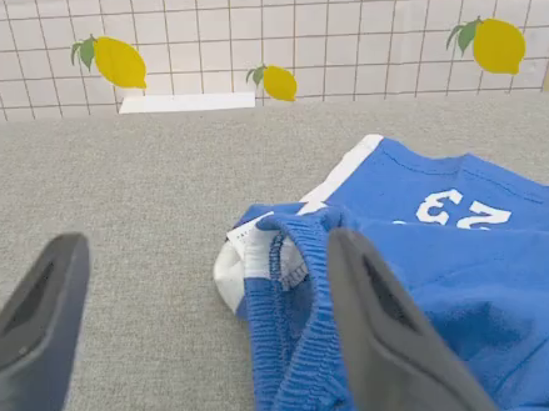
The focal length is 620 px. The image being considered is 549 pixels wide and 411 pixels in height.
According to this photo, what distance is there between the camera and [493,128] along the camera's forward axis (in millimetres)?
436

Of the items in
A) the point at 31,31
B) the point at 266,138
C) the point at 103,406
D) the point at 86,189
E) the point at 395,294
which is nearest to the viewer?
the point at 395,294

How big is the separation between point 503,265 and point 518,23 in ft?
2.577

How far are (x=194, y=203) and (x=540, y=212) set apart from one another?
18.6 cm

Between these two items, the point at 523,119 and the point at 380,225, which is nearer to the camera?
the point at 380,225

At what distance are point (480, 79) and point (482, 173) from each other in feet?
2.263

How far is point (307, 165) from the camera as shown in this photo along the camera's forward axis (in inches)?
15.52

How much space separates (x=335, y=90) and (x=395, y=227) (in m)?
0.724

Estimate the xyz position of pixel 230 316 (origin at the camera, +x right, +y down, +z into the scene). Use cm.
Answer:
(-2.1, 5.2, 28.7)

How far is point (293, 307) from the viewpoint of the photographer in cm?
25.5

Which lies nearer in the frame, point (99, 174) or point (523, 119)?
point (99, 174)

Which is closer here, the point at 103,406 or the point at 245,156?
the point at 103,406

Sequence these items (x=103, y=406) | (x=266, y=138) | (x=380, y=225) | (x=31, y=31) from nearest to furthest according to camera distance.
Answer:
1. (x=103, y=406)
2. (x=380, y=225)
3. (x=266, y=138)
4. (x=31, y=31)

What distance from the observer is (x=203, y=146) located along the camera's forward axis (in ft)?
1.385

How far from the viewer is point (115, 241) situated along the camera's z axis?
13.10 inches

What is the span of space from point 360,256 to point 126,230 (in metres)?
0.260

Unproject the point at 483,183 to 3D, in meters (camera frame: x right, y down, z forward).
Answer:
(0.114, -0.013, 0.355)

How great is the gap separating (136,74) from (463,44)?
50.1 centimetres

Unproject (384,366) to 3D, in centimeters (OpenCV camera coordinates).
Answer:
(1.4, 2.1, 8.3)

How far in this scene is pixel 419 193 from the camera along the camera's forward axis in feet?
1.165

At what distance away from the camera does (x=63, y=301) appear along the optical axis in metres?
0.086

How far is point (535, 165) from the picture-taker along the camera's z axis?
0.391 meters

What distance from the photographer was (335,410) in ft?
0.736
